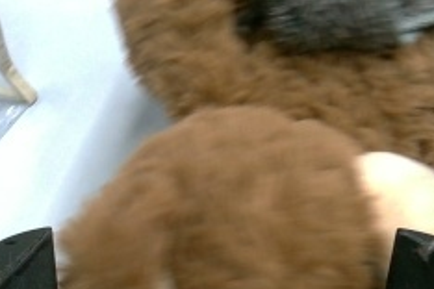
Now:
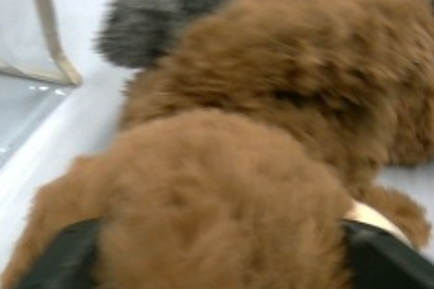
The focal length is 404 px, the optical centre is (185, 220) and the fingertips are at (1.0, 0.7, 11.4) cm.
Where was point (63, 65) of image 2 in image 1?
[14, 80]
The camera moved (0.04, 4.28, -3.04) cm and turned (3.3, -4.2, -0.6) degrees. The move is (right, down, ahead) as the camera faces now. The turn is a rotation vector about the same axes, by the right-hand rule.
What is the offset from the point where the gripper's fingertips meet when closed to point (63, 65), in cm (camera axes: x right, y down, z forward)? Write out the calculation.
Same point in image 1: (14, 80)
Lens distortion: small
Corrected for the turn = (14, 80) rotated by (-3.3, 4.2, 0.6) degrees = (52, 107)
Disparity in y = 107 - 65 = 42 px
Pixels from centre = 107 - 220 = -113 px
Depth = (focal length * move down - pixels from centre * move ahead) / disparity = (404 * 4.28 - (-113) * (-3.04)) / 42 = (1729.12 - 343.52) / 42 = 1385.6 / 42 = 33.0 cm
Right of the camera = (x - centre x) * depth / focal length = (63 - 185) * 33.0 / 404 = -10.0 cm
Down from the camera = (y - centre y) * depth / focal length = (65 - 220) * 33.0 / 404 = -12.7 cm
Offset = (right, down, depth) - fingertips = (-10.0, -12.7, 33.0) - (1.0, 0.7, 11.4) = (-11.0, -13.4, 21.6) cm
Between the fingers? no
